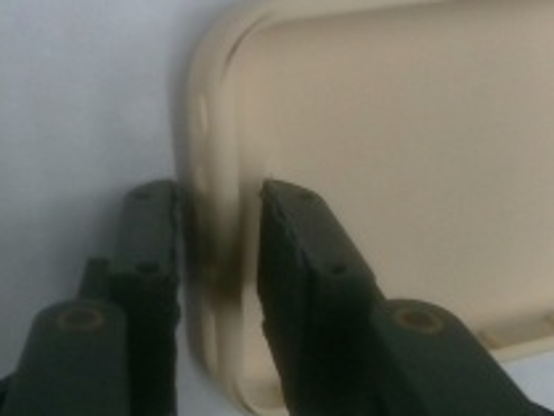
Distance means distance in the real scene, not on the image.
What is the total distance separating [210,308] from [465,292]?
5.4 centimetres

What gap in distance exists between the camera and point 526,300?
0.450 feet

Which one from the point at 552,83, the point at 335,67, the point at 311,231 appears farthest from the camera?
the point at 552,83

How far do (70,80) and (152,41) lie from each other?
0.050ft

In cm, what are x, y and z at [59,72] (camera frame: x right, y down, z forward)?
(-3.5, -2.2, 8.8)

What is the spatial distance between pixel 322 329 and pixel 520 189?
0.080 meters

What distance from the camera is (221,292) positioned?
0.096 meters

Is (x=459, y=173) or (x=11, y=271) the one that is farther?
(x=459, y=173)

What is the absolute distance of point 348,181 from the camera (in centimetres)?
10.6

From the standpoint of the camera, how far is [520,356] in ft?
0.427

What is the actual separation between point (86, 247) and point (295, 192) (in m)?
0.038

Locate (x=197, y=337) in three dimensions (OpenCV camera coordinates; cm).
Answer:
(-1.5, 2.4, 10.9)

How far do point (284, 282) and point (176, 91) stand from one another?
0.128 feet

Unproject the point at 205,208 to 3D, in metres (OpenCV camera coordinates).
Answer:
(-0.012, 0.000, 0.094)

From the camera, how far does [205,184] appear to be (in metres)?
0.099

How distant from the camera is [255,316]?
0.109 meters

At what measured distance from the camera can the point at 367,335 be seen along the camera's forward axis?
0.071 metres

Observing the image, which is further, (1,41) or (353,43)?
(353,43)

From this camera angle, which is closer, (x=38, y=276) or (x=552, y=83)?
(x=38, y=276)

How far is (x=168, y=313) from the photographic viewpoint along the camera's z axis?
2.73 inches

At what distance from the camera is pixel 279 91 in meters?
0.105

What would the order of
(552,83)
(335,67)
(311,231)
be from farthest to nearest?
(552,83) > (335,67) > (311,231)
